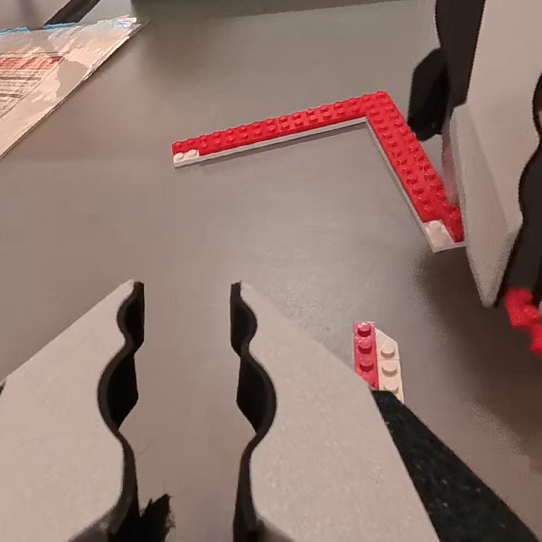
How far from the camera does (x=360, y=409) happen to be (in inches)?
3.61

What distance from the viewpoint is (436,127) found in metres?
0.22

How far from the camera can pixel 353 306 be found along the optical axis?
0.725 feet

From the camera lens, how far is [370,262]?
0.24 meters

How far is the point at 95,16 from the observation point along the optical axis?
1.743ft

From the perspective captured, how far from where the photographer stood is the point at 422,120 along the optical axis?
221mm

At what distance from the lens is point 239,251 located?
0.830 ft

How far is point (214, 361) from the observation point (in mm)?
206
